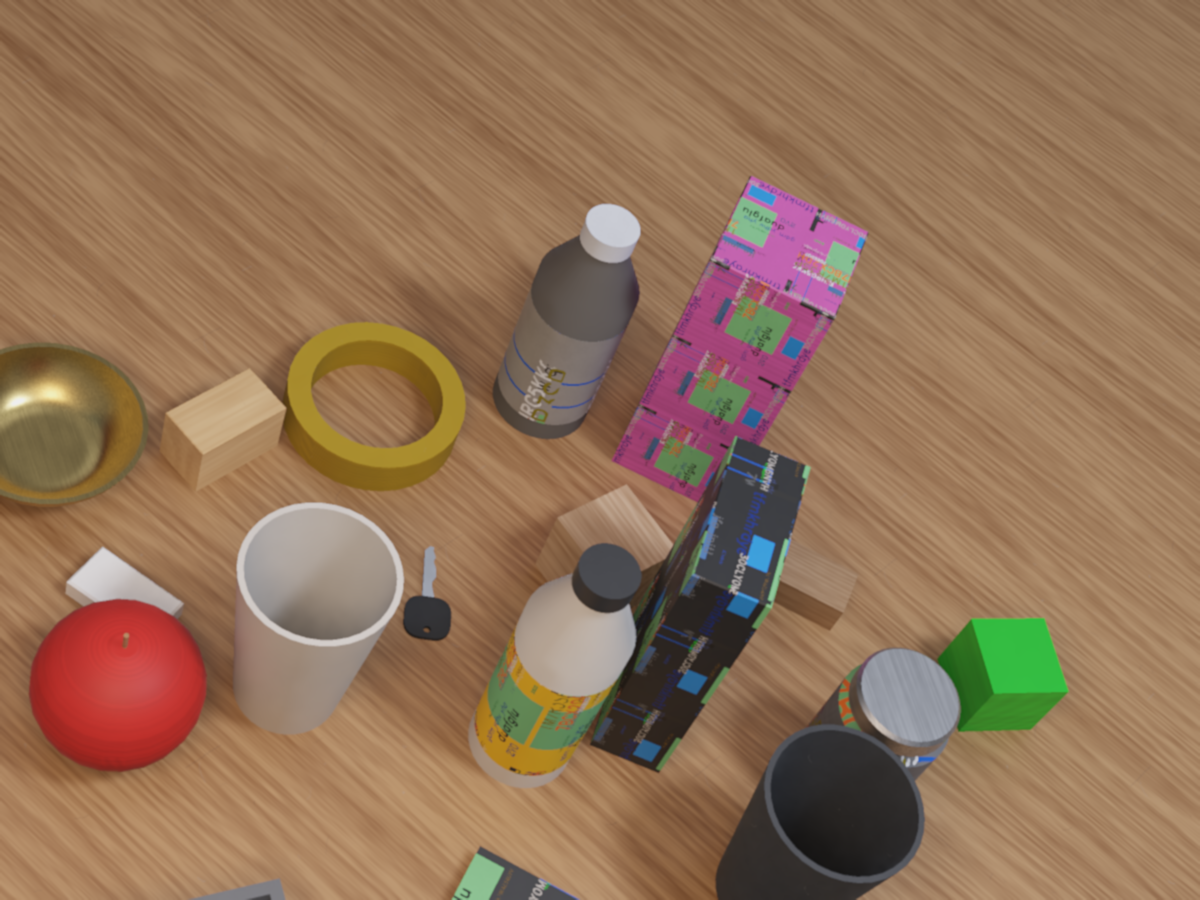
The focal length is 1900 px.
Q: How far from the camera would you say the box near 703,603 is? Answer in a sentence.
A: In this image, the depth of the box near 703,603 is roughly 89.1 cm.
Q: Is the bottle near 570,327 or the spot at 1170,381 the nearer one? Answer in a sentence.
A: When the bottle near 570,327 and the spot at 1170,381 are compared by distance to the camera, the closer is the bottle near 570,327.
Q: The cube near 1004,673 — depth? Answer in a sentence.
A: Looking through the camera, the cube near 1004,673 is about 106.0 cm away.
